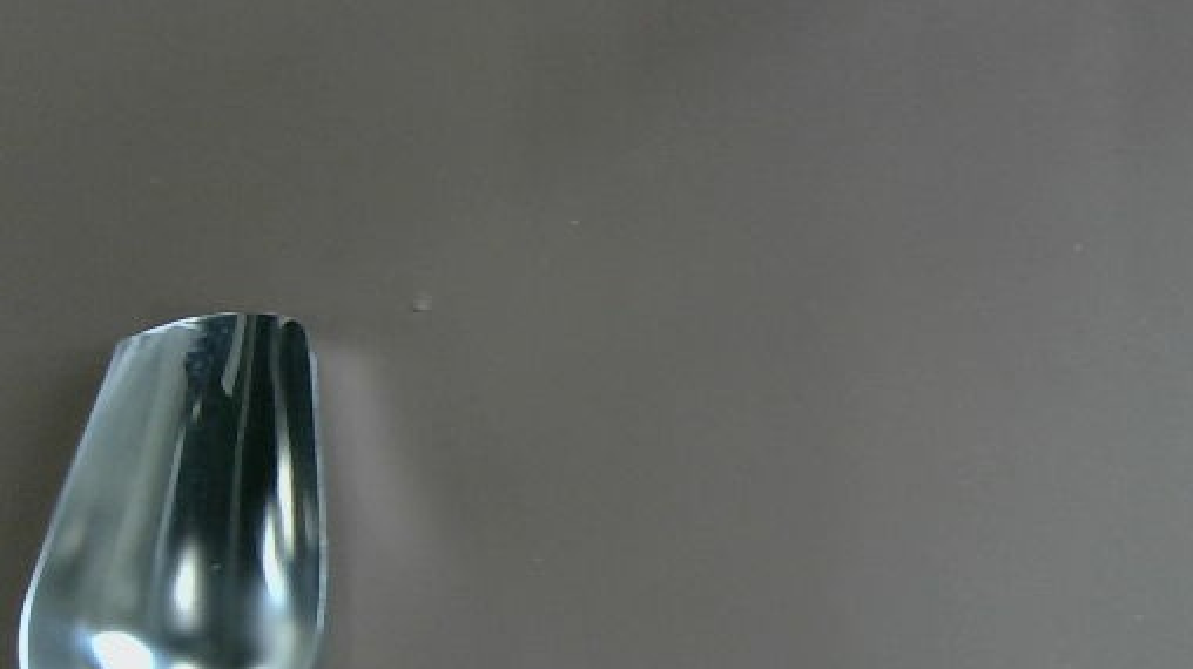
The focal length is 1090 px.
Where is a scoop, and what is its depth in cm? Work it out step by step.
Location: (174, 599)
Edges: (51, 526), (321, 613)
Size in pixels = √((321 − 51)² + (613 − 526)²) = 284 px
Real size ≈ 8.9 cm
Depth = focal length × real size / size in pixels = 1090 × 8.9 / 284 = 34.2 cm
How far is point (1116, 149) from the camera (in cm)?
36.0
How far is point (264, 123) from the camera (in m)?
0.383
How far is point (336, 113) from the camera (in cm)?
38.1
